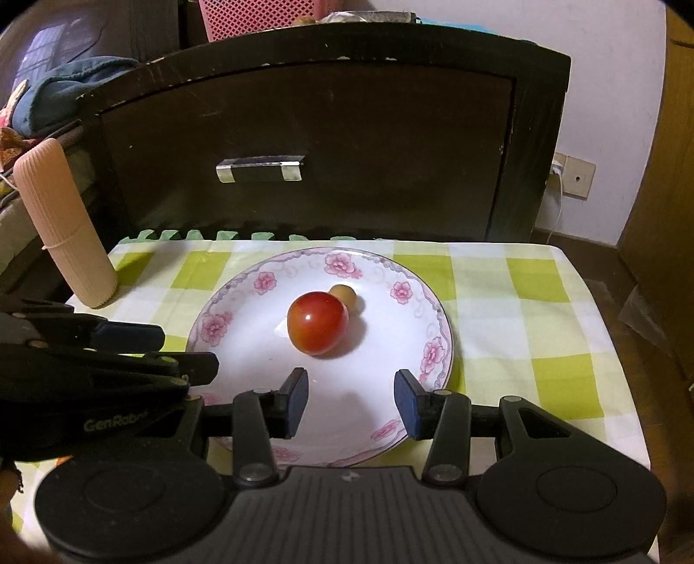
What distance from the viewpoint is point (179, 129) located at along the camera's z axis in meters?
0.268

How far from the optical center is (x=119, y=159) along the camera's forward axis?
29.9 centimetres

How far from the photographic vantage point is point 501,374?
0.688 ft

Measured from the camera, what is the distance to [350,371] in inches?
8.58

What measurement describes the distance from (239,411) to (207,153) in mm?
296

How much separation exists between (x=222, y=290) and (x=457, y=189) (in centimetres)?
22.1

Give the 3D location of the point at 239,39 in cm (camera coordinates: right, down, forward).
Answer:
(-9.4, -22.5, 19.7)

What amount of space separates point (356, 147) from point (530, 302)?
20.3 centimetres

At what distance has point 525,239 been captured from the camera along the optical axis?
28.7 centimetres

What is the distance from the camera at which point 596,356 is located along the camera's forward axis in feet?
0.659

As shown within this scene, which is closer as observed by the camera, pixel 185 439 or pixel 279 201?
pixel 185 439

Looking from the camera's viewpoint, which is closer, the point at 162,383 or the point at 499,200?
the point at 162,383

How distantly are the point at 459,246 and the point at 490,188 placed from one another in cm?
6.5

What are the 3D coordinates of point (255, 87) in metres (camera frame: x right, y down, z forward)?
(-0.083, -0.189, 0.232)

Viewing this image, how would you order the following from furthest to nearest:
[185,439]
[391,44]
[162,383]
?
[391,44], [162,383], [185,439]

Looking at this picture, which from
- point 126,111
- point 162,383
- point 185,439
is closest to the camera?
point 185,439

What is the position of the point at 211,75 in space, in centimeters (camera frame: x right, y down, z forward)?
(-12.7, -20.8, 22.3)

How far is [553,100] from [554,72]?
26 mm

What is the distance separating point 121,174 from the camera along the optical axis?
0.314 metres

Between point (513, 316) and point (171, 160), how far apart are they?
376mm

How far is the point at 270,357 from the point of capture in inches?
8.99

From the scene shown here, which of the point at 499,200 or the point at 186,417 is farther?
the point at 499,200

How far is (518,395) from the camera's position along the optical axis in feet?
0.646
